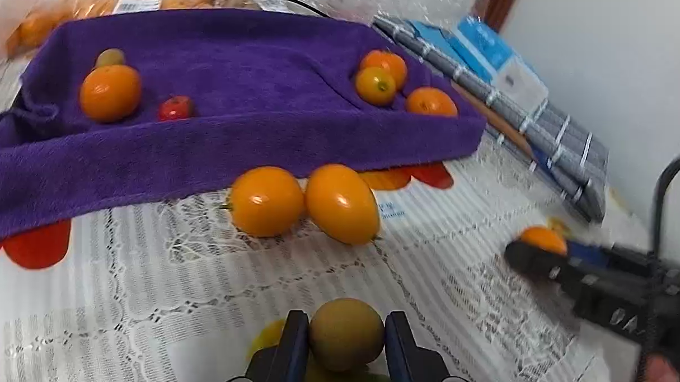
Q: distance between the purple towel at [268, 81] and the small brownish-green round fruit at [346, 331]?
The 3D distance between the purple towel at [268, 81] and the small brownish-green round fruit at [346, 331] comes to 21.1 centimeters.
How wide do my fingers need to spread to hold the big orange at [266, 202]?
The estimated width of the big orange at [266, 202] is 3.2 centimeters.
What depth does the camera see the small brownish-green round fruit at [346, 331] at?
In this image, the depth of the small brownish-green round fruit at [346, 331] is roughly 11.0 centimeters.
How far back from the lens is the big orange at [266, 202]?
Looking through the camera, the big orange at [266, 202] is about 14.1 centimeters away.
